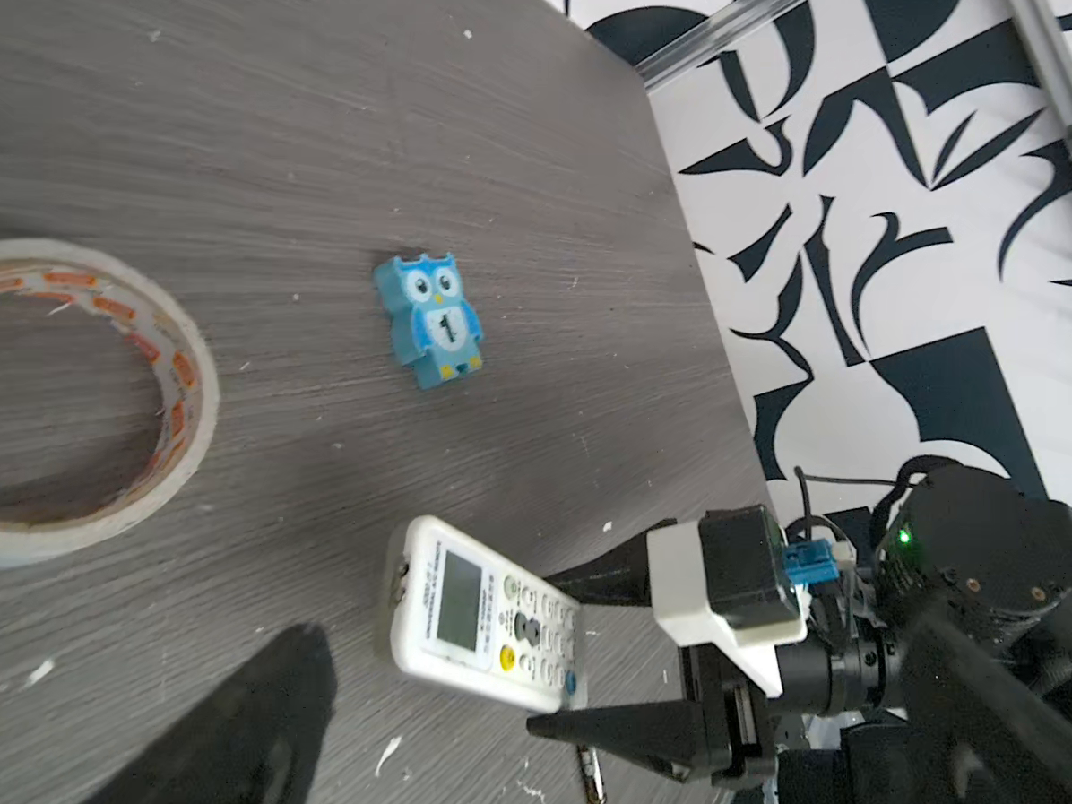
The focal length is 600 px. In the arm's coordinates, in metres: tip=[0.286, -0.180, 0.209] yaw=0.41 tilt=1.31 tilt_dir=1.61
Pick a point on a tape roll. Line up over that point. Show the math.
Tape roll: pixel (77, 276)
Going straight down, the gripper lands at: (79, 744)
Offset right in the image ≈ -0.064 m
Offset up in the image ≈ 0.119 m
Image right, in the arm's axes = (cos(yaw), sin(yaw)) = (cos(0.41), sin(0.41)) = (0.917, 0.399)
Image up, in the arm's axes = (-sin(yaw), cos(yaw)) = (-0.399, 0.917)
Move = offset right · image right + offset up · image up = -0.064 · (0.917, 0.399) + 0.119 · (-0.399, 0.917) = (-0.106, 0.084) m
Goal = tip + move = (0.286, -0.180) + (-0.106, 0.084) = (0.180, -0.096) m
Distance to move = √((-0.106)² + 0.084²) = 0.135 m
Already lined up (within 0.02 m)? 0.135 ≥ 0.02, so no
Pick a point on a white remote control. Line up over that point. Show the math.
White remote control: pixel (477, 626)
Going straight down, the gripper lands at: (79, 744)
Offset right in the image ≈ 0.086 m
Offset up in the image ≈ 0.036 m
Image right, in the arm's axes = (cos(yaw), sin(yaw)) = (cos(0.41), sin(0.41)) = (0.917, 0.399)
Image up, in the arm's axes = (-sin(yaw), cos(yaw)) = (-0.399, 0.917)
Move = offset right · image right + offset up · image up = 0.086 · (0.917, 0.399) + 0.036 · (-0.399, 0.917) = (0.064, 0.067) m
Goal = tip + move = (0.286, -0.180) + (0.064, 0.067) = (0.350, -0.113) m
Distance to move = √(0.064² + 0.067²) = 0.093 m
Already lined up (within 0.02 m)? 0.093 ≥ 0.02, so no
